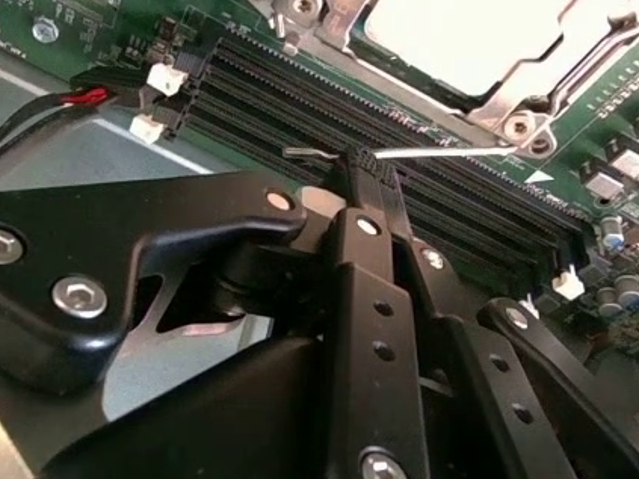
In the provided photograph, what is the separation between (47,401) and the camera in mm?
70

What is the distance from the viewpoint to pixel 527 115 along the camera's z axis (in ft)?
0.545

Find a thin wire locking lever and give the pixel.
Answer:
(452, 151)

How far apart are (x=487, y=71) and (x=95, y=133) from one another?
4.75 inches

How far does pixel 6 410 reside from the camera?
6.6cm

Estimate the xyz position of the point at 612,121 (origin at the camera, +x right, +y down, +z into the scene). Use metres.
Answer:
(0.084, -0.034, 0.170)

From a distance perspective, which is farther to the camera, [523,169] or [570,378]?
[523,169]

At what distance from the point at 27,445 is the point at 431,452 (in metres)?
0.050

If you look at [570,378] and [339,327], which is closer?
[339,327]

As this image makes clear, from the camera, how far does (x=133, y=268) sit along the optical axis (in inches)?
3.25

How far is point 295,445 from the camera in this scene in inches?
2.82

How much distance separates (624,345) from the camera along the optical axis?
0.806ft

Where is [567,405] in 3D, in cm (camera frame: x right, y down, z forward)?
(4.3, 2.9, 10.4)

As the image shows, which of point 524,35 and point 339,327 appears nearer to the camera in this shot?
point 339,327

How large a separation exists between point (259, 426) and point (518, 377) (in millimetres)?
44

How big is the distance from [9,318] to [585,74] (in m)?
0.147

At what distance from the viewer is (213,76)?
0.174 meters

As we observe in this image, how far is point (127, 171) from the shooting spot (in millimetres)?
187
